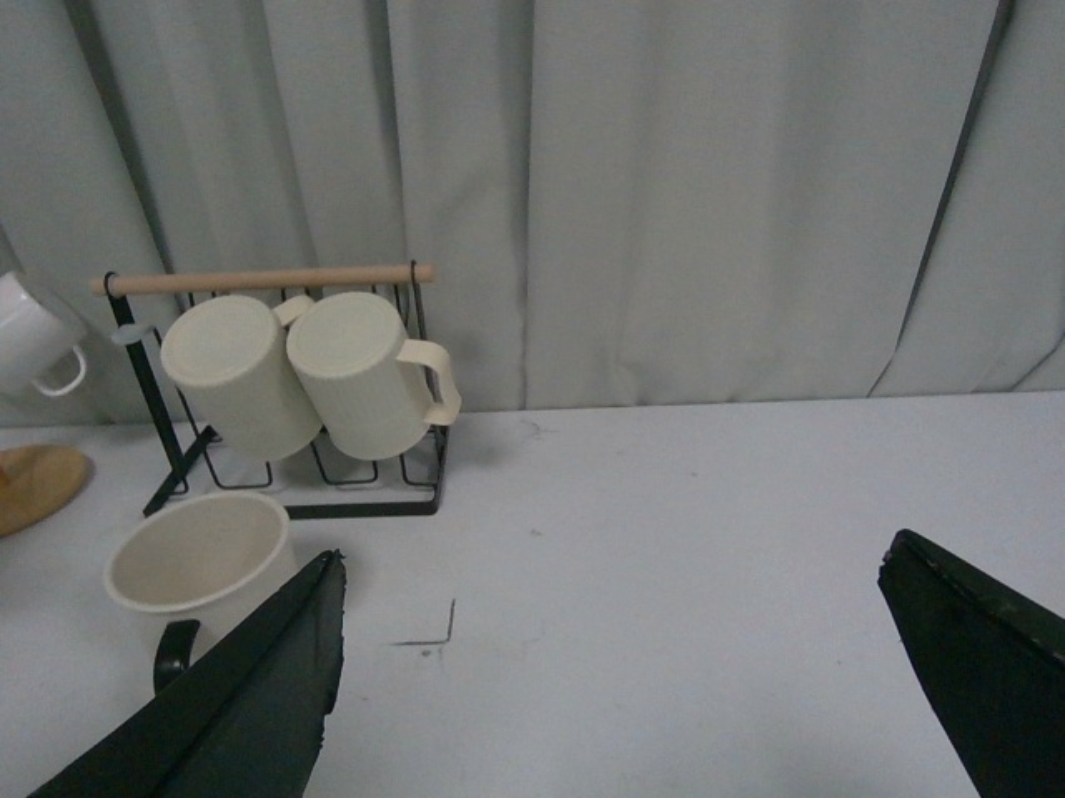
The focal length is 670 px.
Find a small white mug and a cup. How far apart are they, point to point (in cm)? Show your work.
Small white mug: at (223, 349), depth ≈ 41.4 cm
Cup: at (353, 356), depth ≈ 41.1 cm
Gap in the image plane ≈ 8.3 cm
Depth gap = 41.4 - 41.1 = 0.3 cm
Total distance = √(gap in the image plane² + depth gap²) = √(8.3² + 0.3²) = 8.3 cm
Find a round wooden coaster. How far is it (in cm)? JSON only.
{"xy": [42, 477], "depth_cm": 54.7}
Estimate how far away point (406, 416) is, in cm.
45.9
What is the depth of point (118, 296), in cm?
46.7
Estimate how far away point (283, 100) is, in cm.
45.1
